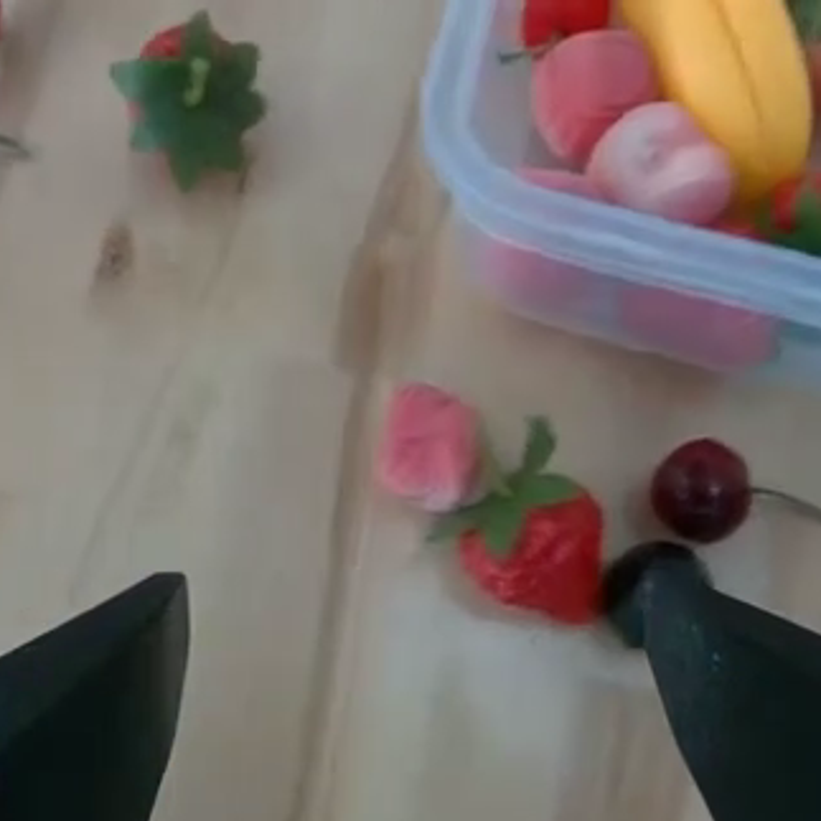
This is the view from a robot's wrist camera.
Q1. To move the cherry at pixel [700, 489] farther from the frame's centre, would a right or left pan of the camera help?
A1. left

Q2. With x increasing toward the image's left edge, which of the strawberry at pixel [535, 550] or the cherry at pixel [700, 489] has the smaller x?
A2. the cherry

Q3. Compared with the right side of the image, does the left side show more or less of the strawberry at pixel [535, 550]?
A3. less

